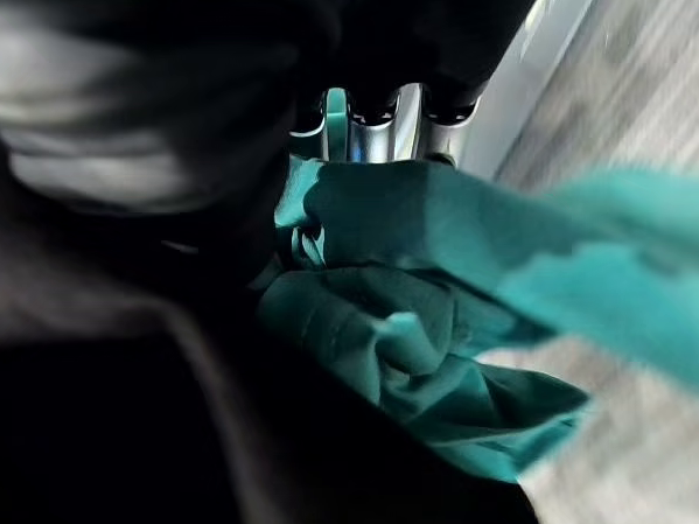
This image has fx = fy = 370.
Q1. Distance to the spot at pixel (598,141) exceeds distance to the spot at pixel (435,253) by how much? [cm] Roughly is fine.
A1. 44

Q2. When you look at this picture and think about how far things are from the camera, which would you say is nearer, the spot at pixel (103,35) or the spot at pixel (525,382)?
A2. spot at pixel (103,35)

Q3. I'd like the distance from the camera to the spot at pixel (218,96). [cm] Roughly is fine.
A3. 5

